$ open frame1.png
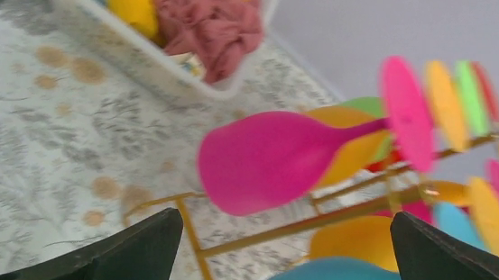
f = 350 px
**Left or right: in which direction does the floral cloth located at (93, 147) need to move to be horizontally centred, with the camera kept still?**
Right.

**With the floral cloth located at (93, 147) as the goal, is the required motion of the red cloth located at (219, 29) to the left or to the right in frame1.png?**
Left.

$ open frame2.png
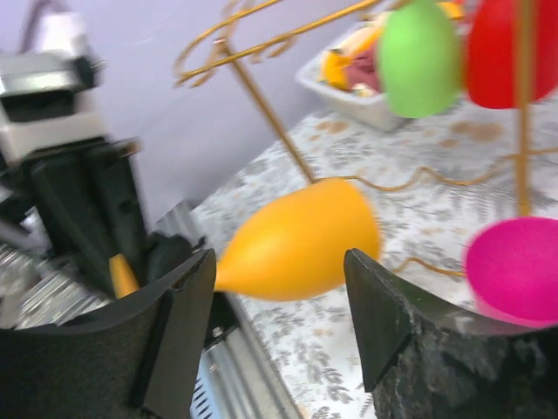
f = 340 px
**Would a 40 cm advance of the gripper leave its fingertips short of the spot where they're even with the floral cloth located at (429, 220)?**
No.

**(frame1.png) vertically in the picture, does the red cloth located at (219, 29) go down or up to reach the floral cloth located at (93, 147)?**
Down.

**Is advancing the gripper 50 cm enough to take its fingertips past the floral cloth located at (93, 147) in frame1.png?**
Yes.

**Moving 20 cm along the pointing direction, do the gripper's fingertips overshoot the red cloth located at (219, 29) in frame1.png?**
No.

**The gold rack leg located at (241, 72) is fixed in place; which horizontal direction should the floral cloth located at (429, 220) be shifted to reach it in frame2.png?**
Left.

